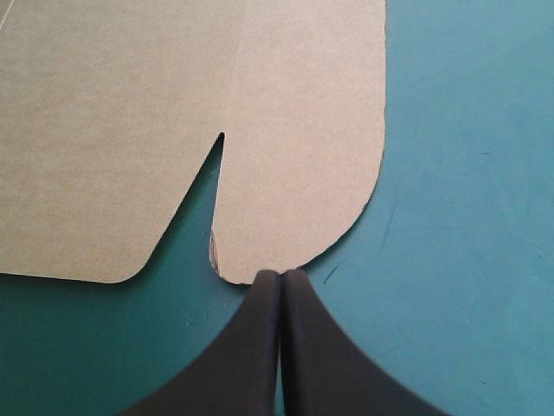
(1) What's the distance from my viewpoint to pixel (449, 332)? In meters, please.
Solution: 0.211 m
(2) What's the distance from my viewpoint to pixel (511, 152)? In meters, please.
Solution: 0.248 m
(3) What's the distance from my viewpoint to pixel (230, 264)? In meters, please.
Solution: 0.231 m
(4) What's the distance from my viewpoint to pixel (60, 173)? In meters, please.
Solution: 0.264 m
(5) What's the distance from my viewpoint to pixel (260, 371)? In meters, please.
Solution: 0.071 m
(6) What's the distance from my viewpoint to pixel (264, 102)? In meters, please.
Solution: 0.273 m
